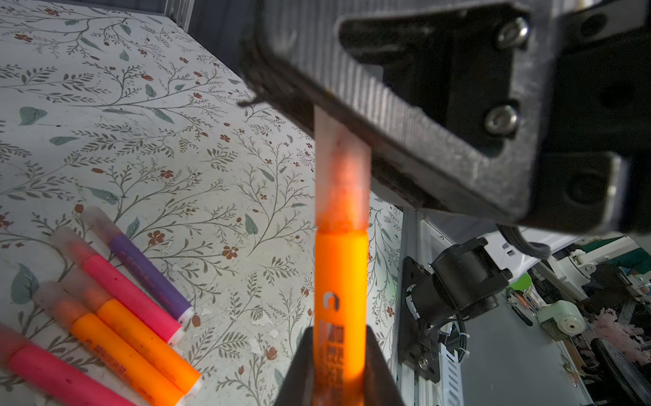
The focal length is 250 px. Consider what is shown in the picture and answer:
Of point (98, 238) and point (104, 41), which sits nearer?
point (98, 238)

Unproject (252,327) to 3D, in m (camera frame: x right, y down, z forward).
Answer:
(-0.075, 0.121, 0.269)

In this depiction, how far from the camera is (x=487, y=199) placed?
64 millimetres

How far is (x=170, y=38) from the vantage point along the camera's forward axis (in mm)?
529

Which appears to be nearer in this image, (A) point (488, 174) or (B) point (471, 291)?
(A) point (488, 174)

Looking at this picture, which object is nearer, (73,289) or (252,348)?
(73,289)

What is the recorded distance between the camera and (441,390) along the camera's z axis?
34.6 centimetres

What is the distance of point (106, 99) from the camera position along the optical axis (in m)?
0.34

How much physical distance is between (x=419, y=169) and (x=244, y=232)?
30.3 centimetres

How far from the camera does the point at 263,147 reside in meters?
0.47

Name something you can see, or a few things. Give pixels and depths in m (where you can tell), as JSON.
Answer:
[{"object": "orange pen", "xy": [340, 275], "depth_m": 0.065}, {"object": "translucent pinkish pen cap", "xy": [342, 175]}]

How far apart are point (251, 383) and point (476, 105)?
27.1 centimetres

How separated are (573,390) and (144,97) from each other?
3.281 ft

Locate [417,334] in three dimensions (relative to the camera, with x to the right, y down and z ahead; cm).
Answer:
(13.9, 18.5, 37.3)

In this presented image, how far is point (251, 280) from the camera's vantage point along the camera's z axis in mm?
299

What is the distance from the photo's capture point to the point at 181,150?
14.26 inches

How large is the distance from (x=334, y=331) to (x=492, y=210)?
53mm

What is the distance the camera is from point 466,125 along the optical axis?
0.238 feet
